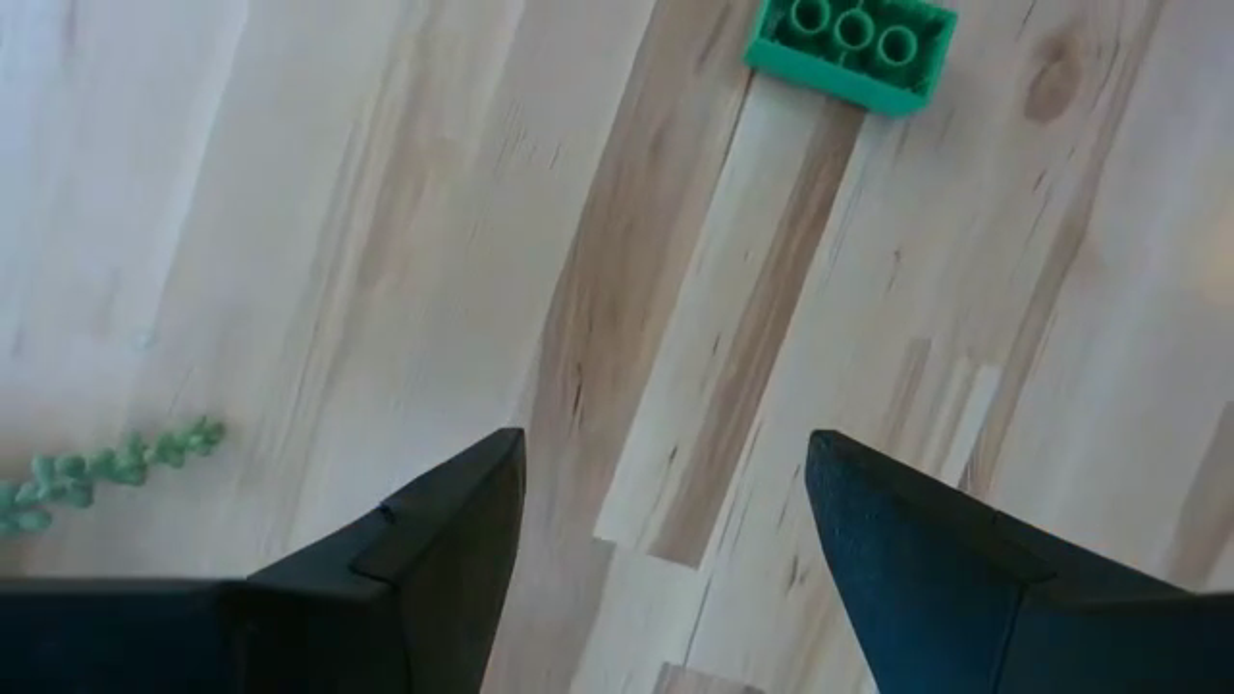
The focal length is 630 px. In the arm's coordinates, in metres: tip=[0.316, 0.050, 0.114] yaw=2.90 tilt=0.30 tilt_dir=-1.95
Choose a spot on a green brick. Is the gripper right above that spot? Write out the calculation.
Green brick: at (858, 49)
Going straight down, the gripper lands at: (635, 387)
Offset right in the picture ≈ 0.075 m
Offset up in the picture ≈ 0.117 m
Picture right, in the arm's axes = (cos(yaw), sin(yaw)) = (cos(2.90), sin(2.90)) = (-0.971, 0.239)
Picture up, in the arm's axes = (-sin(yaw), cos(yaw)) = (-0.239, -0.971)
Move = offset right * picture right + offset up * picture up = 0.075 * (-0.971, 0.239) + 0.117 * (-0.239, -0.971) = (-0.101, -0.096) m
Target = tip + move = (0.316, 0.050) + (-0.101, -0.096) = (0.215, -0.046) m
Distance to move = sqrt((-0.101)^2 + (-0.096)^2) = 0.139 m
Lined up (within 0.02 m)? 0.139 >= 0.02, so no
